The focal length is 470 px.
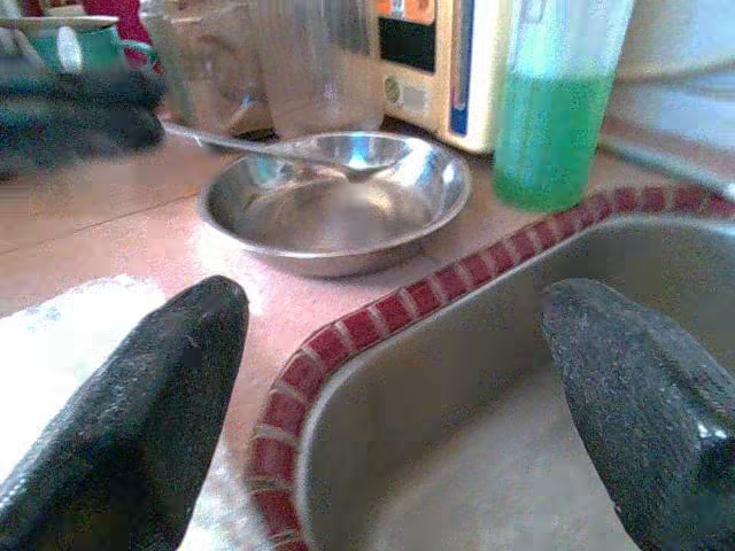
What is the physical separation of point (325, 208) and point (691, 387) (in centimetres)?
26.2

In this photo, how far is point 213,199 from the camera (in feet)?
0.93

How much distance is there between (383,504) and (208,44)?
362mm

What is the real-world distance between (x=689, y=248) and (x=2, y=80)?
36.9cm

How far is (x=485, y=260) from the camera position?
0.27 meters

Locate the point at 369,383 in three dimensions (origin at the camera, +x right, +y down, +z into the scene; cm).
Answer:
(0.3, 5.7, 23.3)

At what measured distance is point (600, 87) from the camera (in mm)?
251

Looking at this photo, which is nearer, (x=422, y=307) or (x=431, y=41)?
(x=422, y=307)

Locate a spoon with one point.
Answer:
(262,148)

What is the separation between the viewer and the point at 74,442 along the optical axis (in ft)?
0.17

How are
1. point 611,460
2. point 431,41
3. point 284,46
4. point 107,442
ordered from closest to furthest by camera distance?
point 107,442 → point 611,460 → point 431,41 → point 284,46

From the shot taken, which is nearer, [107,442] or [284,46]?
[107,442]

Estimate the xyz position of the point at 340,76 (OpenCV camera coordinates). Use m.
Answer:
(-0.018, -0.154, 0.359)

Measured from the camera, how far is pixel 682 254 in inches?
11.94

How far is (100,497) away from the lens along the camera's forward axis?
2.10 inches

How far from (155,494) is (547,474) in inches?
12.39

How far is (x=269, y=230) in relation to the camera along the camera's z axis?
29.3 cm

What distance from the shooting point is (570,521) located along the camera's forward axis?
28.8cm
